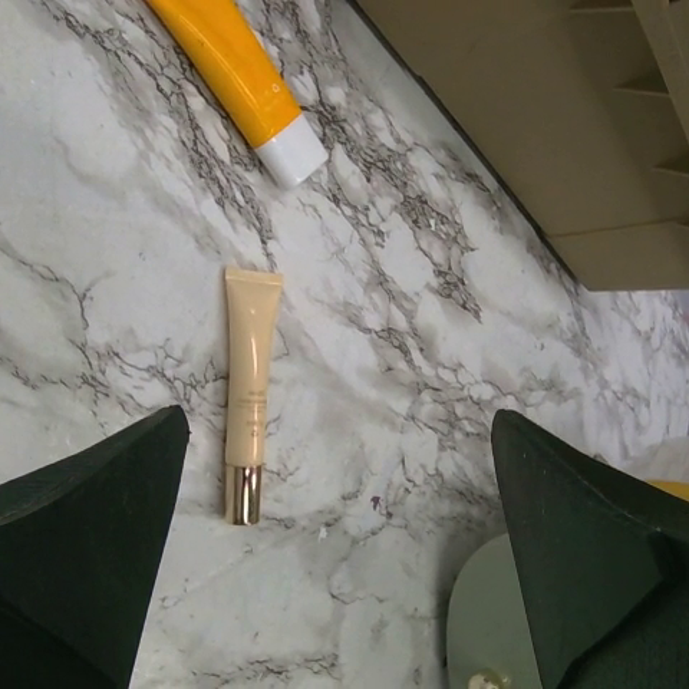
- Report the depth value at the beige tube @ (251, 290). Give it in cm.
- 28.2 centimetres
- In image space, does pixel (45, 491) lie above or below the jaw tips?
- below
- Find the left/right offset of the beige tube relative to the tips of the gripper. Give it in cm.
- 4.9 centimetres to the left
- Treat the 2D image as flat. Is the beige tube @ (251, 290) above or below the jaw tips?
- above
